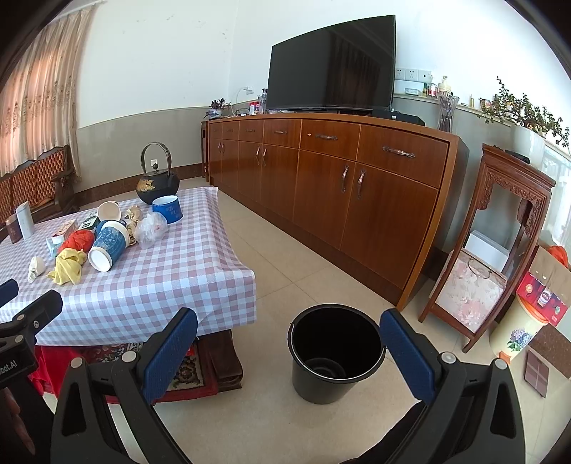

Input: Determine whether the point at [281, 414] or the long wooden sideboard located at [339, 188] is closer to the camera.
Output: The point at [281, 414].
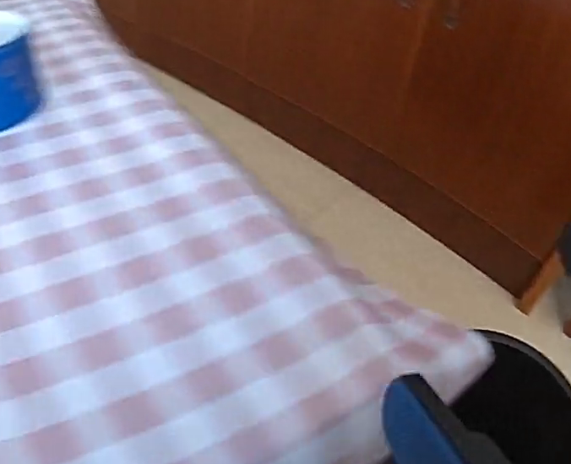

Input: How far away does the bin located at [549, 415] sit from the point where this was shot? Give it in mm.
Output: 517 mm.
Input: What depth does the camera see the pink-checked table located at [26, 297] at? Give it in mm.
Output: 181 mm.
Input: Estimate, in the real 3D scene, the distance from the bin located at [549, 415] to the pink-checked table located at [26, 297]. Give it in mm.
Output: 565 mm.
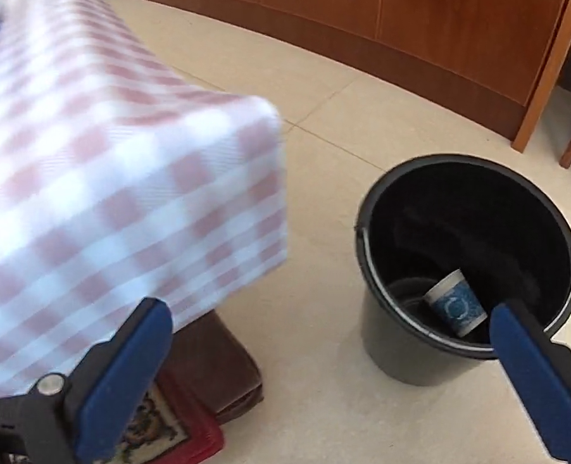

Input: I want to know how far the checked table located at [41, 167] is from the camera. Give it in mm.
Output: 139 mm.
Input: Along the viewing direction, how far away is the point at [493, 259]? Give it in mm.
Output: 476 mm.
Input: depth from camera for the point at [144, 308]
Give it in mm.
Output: 102 mm.
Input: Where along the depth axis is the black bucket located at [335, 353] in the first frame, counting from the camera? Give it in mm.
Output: 641 mm.
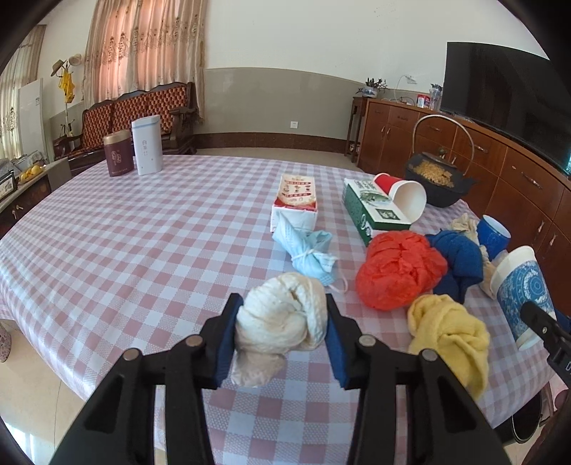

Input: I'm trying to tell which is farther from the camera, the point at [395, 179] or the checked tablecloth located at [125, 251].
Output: The point at [395, 179].
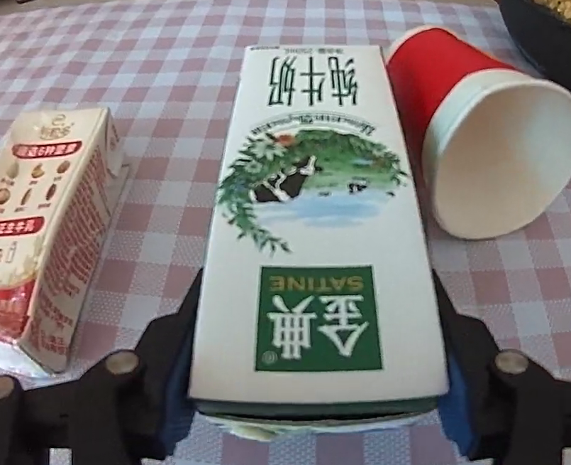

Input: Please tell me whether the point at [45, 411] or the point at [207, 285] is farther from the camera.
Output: The point at [207, 285].
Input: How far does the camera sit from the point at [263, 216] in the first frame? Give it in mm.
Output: 1636 mm.
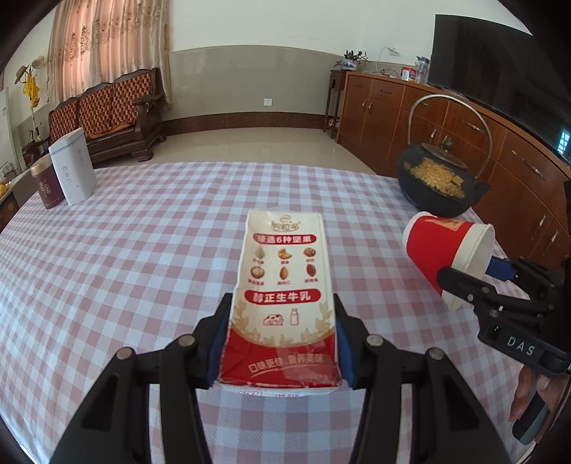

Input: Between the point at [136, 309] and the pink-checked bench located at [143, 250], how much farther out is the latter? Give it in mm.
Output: 51 mm.
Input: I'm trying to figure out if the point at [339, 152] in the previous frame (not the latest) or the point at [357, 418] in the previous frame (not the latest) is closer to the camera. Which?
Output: The point at [357, 418] in the previous frame (not the latest).
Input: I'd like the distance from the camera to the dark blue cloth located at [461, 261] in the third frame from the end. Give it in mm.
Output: 172 mm.
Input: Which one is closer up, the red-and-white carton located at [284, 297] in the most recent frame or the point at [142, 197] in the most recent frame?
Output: The red-and-white carton located at [284, 297] in the most recent frame.
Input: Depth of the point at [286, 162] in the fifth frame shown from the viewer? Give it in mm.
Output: 115 mm.
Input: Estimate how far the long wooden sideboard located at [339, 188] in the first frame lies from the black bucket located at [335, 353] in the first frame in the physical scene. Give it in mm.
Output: 712 mm.
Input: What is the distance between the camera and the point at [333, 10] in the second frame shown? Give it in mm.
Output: 919 mm.
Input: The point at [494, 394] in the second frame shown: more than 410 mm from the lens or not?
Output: Yes.
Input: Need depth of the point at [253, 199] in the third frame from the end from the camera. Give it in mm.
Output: 320 mm.
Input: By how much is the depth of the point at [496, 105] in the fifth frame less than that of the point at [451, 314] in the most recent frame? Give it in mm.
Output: 46 mm.
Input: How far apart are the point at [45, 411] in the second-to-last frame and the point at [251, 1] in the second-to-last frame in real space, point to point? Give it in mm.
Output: 309 mm.
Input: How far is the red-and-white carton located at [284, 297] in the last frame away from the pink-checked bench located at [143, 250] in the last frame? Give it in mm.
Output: 182 mm.
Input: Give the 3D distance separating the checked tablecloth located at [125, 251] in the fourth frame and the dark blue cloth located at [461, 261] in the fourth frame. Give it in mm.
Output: 372 mm.
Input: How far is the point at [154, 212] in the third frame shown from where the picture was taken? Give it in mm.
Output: 145 mm.
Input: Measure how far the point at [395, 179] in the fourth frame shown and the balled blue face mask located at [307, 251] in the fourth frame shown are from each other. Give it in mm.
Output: 220 mm.
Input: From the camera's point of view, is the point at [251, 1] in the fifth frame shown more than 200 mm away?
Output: Yes.
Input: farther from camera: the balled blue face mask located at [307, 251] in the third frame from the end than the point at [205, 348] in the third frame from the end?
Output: Yes.
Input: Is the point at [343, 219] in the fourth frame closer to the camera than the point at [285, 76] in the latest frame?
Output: Yes.
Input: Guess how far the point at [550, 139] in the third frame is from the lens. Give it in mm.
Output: 766 mm.
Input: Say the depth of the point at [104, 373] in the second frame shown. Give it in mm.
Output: 167 mm.
